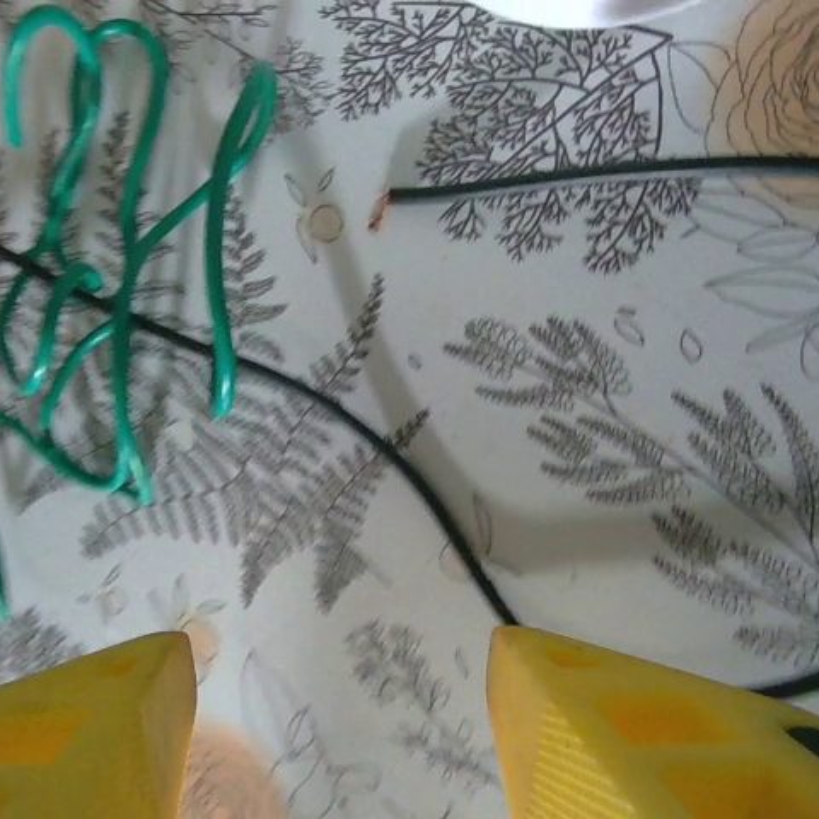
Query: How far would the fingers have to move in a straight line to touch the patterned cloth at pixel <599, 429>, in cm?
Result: The gap is 6.4 cm.
